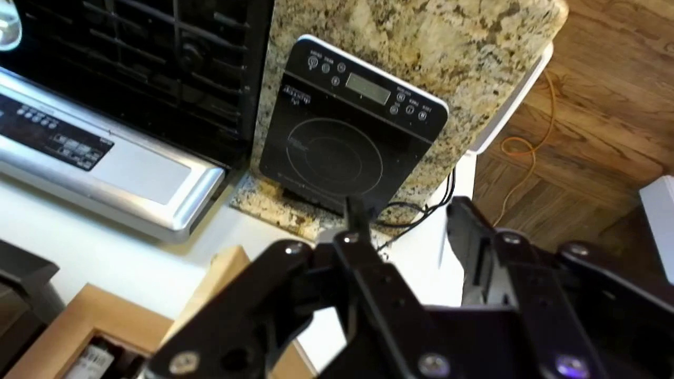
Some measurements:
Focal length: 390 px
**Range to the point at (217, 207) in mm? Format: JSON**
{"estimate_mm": 947}

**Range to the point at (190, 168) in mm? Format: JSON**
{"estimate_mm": 811}

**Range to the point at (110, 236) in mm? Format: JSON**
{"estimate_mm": 832}

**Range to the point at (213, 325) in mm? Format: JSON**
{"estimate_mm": 87}

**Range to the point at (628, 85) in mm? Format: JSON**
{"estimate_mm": 1483}

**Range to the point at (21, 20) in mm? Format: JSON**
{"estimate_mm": 807}

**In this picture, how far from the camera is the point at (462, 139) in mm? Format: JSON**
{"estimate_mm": 742}

